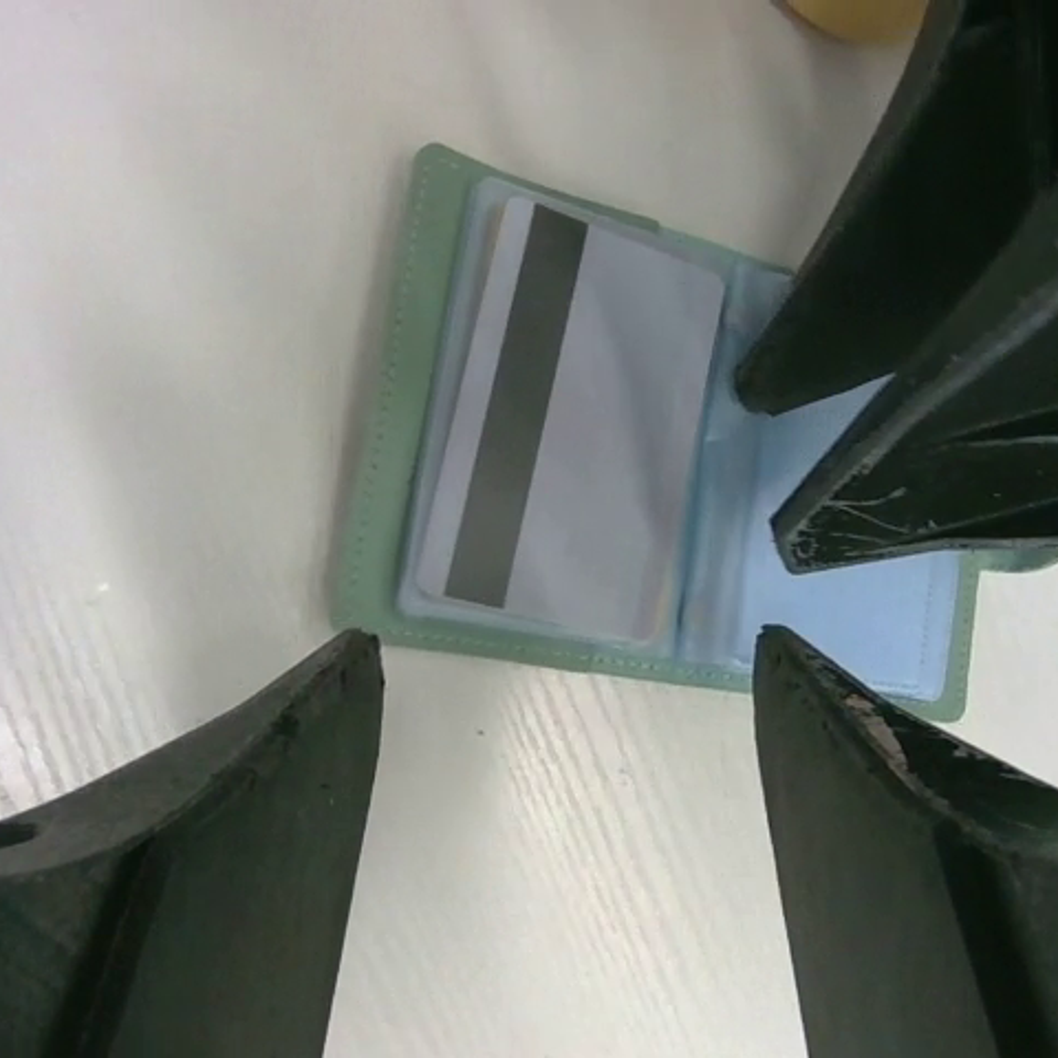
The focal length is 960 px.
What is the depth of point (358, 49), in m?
0.20
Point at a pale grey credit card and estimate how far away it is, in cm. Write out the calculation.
Location: (578, 408)
Edges: (536, 619), (627, 237)
Size in the image = √((627 - 536)² + (619 - 237)²) = 393 px
Physical size ≈ 8.8 cm
Depth = focal length × physical size / size in the image = 960 × 8.8 / 393 = 21.5 cm
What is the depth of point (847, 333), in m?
0.20
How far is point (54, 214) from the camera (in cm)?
18.0
